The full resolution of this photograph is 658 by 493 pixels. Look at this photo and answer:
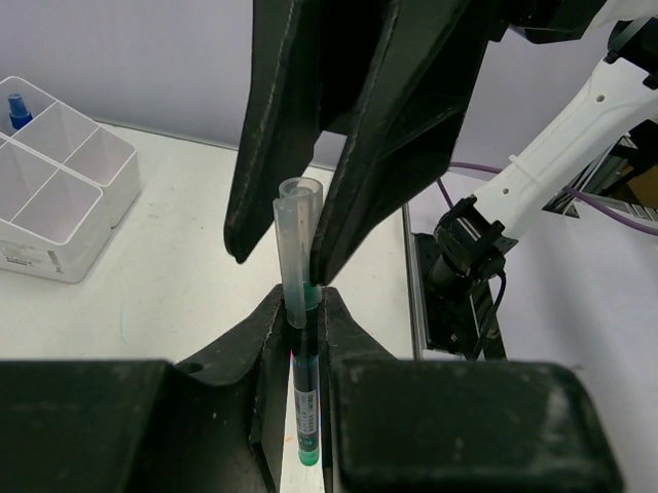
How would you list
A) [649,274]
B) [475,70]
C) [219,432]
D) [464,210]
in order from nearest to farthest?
[219,432]
[475,70]
[464,210]
[649,274]

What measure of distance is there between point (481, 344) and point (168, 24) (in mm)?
646

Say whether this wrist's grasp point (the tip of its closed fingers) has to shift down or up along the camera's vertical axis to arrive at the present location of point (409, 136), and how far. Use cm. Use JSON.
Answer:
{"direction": "up", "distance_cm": 5.0}

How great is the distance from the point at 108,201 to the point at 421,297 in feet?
1.383

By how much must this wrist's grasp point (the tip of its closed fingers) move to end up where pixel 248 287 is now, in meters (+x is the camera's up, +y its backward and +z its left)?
(-0.030, -0.367, 0.088)

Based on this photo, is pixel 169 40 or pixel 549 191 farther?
pixel 169 40

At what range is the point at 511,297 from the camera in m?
0.602

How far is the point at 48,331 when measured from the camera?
426mm

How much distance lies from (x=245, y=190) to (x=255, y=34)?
4.3 centimetres

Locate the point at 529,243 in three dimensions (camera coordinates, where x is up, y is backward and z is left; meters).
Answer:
(0.011, -0.692, -0.360)

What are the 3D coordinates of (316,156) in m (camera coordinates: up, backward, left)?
(0.170, -0.732, 0.009)

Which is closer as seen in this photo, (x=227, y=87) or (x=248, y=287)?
(x=248, y=287)

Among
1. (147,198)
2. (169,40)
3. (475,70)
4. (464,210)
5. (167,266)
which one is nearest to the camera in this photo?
(475,70)

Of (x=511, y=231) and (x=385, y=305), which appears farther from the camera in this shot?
(x=385, y=305)

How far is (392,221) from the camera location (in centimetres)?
65.6

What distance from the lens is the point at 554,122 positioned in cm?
41.0

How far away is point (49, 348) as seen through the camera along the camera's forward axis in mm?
414

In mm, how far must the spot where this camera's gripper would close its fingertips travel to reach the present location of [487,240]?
363

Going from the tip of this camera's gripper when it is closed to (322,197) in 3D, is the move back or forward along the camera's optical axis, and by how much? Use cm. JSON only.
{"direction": "back", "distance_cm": 4.1}

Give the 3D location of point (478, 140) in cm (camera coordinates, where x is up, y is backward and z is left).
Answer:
(19.9, -72.4, -28.4)

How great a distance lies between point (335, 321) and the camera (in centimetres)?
10.6

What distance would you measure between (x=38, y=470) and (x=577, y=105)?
48.1 centimetres

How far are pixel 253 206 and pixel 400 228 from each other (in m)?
0.559

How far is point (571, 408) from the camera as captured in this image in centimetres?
3.2

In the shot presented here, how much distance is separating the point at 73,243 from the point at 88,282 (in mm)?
60

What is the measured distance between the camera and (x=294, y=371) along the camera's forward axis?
143 millimetres

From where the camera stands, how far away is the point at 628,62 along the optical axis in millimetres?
365
